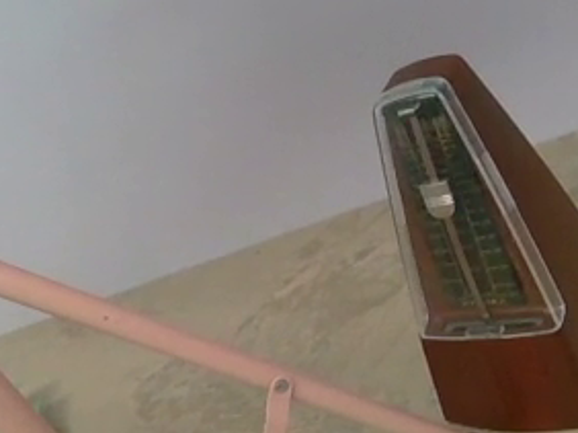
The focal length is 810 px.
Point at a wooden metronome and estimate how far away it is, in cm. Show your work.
Pixel: (523, 306)
Endpoints: (464, 61), (549, 429)
Apparent size = √((549 − 464)² + (429 − 61)²) = 378 px
Real size ≈ 19.9 cm
Depth = focal length × real size / apparent size = 810 × 19.9 / 378 = 42.6 cm
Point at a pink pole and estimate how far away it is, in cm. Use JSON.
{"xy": [3, 280], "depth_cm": 30.0}
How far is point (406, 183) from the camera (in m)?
0.403
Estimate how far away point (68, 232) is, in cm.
82.8
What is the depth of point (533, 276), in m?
0.398
